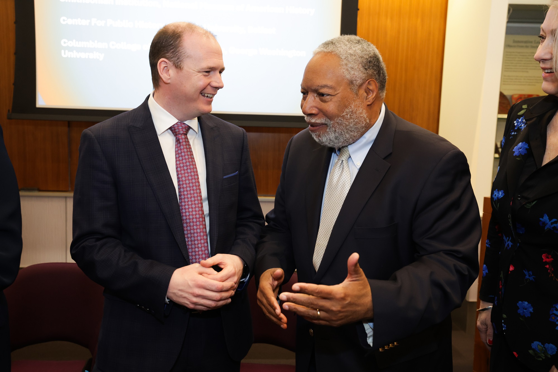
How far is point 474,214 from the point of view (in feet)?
4.61

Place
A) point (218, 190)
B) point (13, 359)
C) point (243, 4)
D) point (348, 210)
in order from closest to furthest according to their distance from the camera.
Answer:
point (348, 210) → point (218, 190) → point (13, 359) → point (243, 4)

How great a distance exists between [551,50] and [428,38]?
10.5 ft

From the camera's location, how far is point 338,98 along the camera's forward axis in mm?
1528

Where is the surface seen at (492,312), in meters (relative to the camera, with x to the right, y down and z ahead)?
(0.85, 0.50, 1.65)

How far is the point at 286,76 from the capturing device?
166 inches

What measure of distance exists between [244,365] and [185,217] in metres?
1.03

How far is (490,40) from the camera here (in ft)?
11.7

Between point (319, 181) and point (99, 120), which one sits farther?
point (99, 120)

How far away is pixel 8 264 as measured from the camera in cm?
135

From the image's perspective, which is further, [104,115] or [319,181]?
[104,115]

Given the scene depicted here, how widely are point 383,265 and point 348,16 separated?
3362 mm

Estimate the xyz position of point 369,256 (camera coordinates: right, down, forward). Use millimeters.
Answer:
(310, 243, 1431)

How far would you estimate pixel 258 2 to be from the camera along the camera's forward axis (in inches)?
160

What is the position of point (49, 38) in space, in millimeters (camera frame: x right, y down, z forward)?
(-2181, -1396, 3953)

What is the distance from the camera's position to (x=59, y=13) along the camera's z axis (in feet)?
12.8

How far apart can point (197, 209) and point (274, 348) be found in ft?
7.31

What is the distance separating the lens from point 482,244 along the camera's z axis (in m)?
3.01

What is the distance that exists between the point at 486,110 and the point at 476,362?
2.13m

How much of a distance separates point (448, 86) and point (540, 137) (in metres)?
3.04

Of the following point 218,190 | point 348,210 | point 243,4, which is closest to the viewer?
point 348,210

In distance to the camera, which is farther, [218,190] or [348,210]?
[218,190]

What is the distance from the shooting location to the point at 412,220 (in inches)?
55.7
